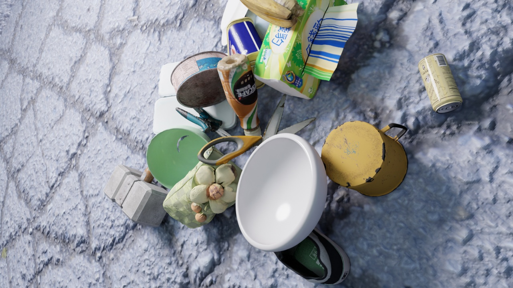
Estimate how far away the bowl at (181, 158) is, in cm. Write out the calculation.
Edges: (154, 178), (201, 131)
True size across the line of sight ~ 14.3 cm
Size in the image = sqrt((201 - 154)**2 + (178 - 131)**2) = 66 px
Focal length ~ 370 px
Depth = focal length * true size / size in the image = 370 * 14.3 / 66 = 80.2 cm
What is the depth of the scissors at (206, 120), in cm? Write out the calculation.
Edges: (178, 107), (223, 136)
True size across the line of sight ~ 11.3 cm
Size in the image = sqrt((223 - 178)**2 + (136 - 107)**2) = 54 px
Depth = focal length * true size / size in the image = 370 * 11.3 / 54 = 77.4 cm
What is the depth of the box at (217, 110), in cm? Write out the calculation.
Edges: (153, 117), (236, 117)
True size across the line of sight ~ 18.9 cm
Size in the image = 236 - 153 = 83 px
Depth = focal length * true size / size in the image = 370 * 18.9 / 83 = 84.3 cm
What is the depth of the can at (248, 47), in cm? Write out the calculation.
Edges: (254, 25), (256, 87)
True size across the line of sight ~ 12.5 cm
Size in the image = sqrt((256 - 254)**2 + (87 - 25)**2) = 62 px
Depth = focal length * true size / size in the image = 370 * 12.5 / 62 = 74.6 cm
